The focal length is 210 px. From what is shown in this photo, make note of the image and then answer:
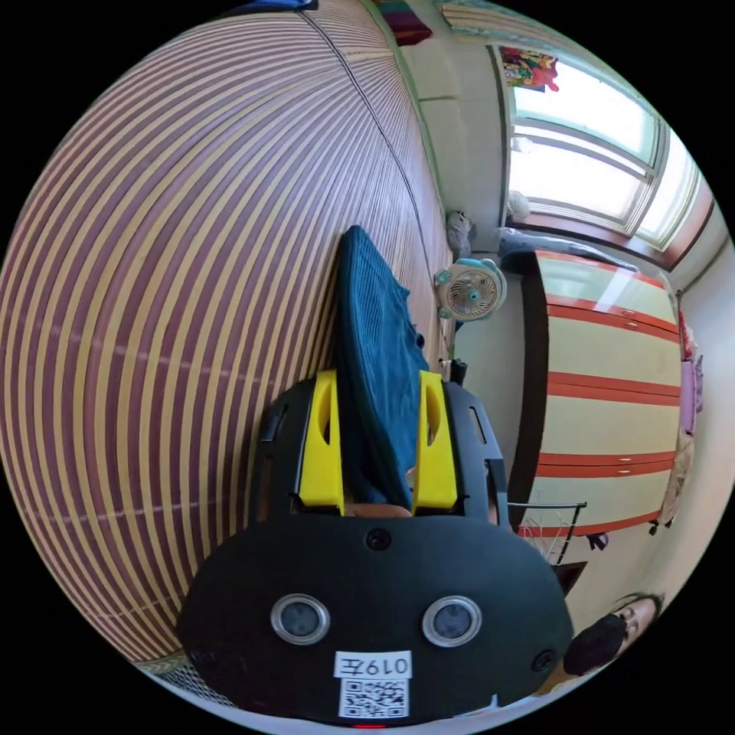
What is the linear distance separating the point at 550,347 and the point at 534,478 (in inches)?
45.76

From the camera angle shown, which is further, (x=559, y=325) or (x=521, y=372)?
(x=521, y=372)

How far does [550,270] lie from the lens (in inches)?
63.61

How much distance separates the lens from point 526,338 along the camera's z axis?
206.1cm

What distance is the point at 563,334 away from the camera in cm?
149.3

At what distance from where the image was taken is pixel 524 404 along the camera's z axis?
77.77 inches

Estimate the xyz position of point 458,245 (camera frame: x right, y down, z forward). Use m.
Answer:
(1.031, -1.513, 2.169)

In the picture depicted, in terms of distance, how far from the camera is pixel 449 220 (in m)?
2.111

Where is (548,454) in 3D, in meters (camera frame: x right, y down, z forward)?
(1.498, 0.687, 1.378)

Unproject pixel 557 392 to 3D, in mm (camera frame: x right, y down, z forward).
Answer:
(1634, 168, 1467)

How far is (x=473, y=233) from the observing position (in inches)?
94.53

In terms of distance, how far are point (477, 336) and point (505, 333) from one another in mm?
351

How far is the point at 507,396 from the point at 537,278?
53.31 inches

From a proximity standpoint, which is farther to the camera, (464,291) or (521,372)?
(521,372)

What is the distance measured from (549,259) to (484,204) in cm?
103.0

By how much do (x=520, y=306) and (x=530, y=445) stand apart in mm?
1591

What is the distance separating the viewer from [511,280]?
2246 mm

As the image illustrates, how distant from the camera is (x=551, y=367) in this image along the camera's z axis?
1.531 m

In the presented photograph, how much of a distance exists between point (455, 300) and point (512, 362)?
1.265m

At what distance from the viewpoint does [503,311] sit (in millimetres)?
2238
